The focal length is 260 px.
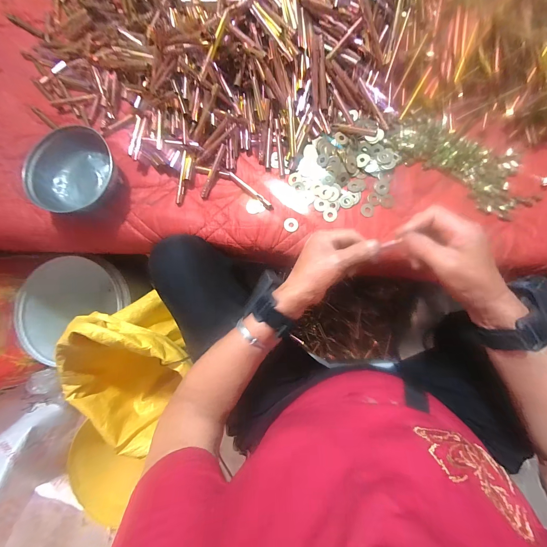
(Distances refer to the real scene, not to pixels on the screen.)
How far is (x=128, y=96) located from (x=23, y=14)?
321 mm

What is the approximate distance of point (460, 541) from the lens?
6.63 inches

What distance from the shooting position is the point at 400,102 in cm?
41.5

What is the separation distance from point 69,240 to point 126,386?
330 millimetres

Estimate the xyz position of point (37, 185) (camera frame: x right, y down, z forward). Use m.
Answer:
(-0.378, -0.141, 0.410)

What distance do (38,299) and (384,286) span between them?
95.4cm

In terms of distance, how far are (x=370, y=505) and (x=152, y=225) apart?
441 mm

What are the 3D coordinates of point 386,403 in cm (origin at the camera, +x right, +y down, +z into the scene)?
(14.3, 16.4, 32.3)

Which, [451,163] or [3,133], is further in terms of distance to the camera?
[3,133]

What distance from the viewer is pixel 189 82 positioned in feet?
1.282

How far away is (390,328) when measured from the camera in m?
0.759

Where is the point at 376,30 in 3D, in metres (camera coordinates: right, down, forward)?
(0.146, -0.345, 0.364)

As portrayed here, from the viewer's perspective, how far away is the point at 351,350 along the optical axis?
0.739m

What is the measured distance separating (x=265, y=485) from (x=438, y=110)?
549 mm

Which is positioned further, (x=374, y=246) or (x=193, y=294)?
(x=193, y=294)

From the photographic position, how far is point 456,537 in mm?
171

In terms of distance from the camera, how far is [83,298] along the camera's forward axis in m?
0.803

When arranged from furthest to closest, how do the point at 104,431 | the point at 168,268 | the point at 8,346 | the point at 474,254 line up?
1. the point at 8,346
2. the point at 104,431
3. the point at 168,268
4. the point at 474,254

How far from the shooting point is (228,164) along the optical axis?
0.424 metres

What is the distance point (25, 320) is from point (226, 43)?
779 mm

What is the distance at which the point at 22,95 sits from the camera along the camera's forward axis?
511mm

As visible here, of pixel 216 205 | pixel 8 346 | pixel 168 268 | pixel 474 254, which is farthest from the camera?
pixel 8 346

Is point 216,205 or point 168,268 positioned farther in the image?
point 216,205
